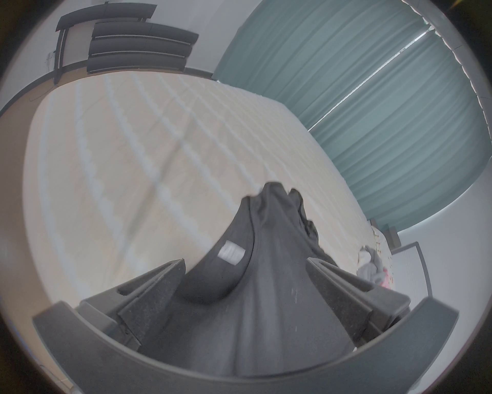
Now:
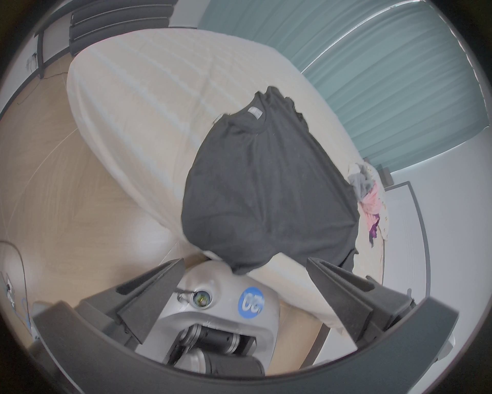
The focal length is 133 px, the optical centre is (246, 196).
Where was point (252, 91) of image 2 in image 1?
[237, 195]
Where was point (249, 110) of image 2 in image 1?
[221, 253]
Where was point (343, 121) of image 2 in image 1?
[349, 182]
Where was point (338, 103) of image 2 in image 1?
[345, 163]
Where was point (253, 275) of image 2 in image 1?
out of view
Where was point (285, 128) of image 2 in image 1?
[283, 261]
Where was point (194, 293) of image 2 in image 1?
out of view
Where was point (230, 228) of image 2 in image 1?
out of view
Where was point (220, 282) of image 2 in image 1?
out of view
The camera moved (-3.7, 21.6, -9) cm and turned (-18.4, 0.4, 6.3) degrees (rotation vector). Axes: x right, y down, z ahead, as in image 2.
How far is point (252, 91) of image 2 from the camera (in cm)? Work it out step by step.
Same point in image 1: (237, 195)
Lens distortion: too large to triangulate
Estimated depth ≈ 30.9 cm
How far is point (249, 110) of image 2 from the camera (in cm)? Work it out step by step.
Same point in image 1: (221, 253)
Lens distortion: too large to triangulate
Estimated depth ≈ 27.0 cm
